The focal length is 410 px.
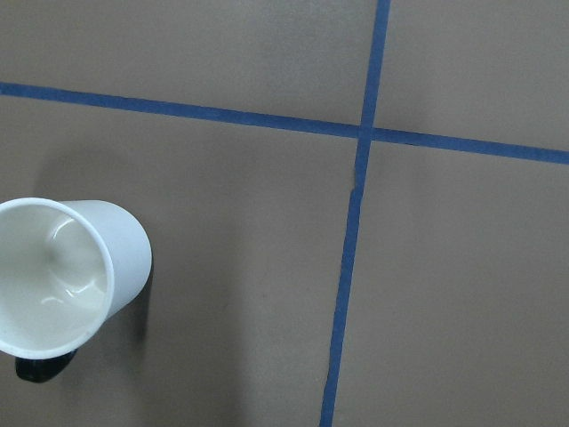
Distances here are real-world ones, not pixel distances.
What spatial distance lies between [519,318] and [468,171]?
0.127 m

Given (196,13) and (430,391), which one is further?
(430,391)

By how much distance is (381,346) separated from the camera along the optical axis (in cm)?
33.2

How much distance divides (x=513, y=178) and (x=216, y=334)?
0.266 meters

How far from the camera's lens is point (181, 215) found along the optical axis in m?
0.324

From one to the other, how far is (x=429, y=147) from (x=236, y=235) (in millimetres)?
167

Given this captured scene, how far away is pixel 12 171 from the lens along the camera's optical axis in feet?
1.050

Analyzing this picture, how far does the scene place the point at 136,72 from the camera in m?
0.315

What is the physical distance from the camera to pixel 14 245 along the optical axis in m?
0.286

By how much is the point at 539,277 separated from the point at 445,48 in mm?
196

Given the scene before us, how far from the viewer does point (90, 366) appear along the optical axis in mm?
331

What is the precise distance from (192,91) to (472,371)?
1.038ft

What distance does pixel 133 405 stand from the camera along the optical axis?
334mm

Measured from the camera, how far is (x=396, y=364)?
1.093ft

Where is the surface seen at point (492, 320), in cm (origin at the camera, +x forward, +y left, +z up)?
(33.1, -16.7, -8.8)

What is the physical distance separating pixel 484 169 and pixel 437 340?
0.464ft

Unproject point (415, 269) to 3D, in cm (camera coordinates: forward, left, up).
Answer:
(32.8, -10.4, -4.5)

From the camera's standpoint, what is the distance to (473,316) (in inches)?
13.03

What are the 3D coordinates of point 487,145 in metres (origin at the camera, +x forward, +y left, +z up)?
(0.321, -0.158, 0.052)
